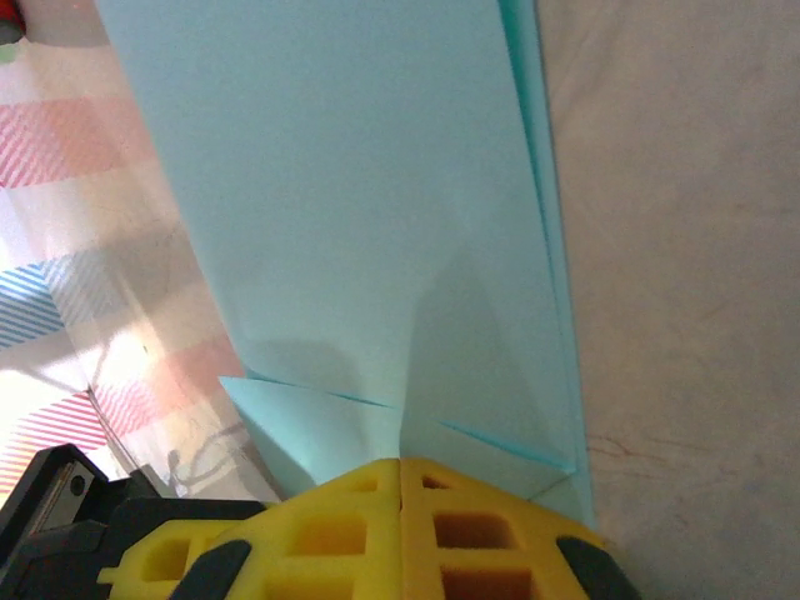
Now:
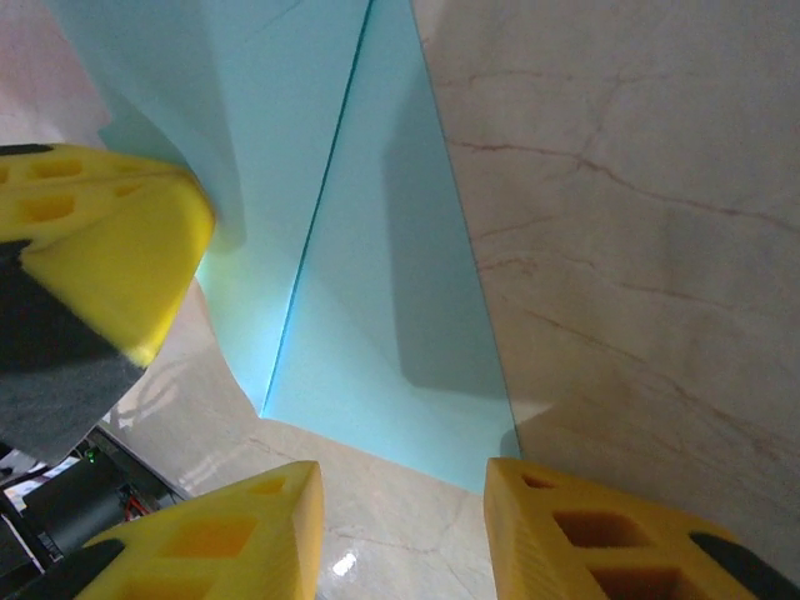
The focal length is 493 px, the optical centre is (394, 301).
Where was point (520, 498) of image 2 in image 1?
on the gripper
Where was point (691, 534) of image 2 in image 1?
on the gripper
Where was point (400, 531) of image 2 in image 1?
out of view
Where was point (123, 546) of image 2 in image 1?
on the gripper
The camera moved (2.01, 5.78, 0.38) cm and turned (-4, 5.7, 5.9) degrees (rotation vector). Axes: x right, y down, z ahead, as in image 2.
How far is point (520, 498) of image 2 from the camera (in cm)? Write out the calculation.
In image 1: it moves with the camera, so can't triangulate
Estimated depth: about 7.3 cm
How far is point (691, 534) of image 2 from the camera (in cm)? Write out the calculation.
In image 1: it moves with the camera, so can't triangulate
Estimated depth: about 6.3 cm
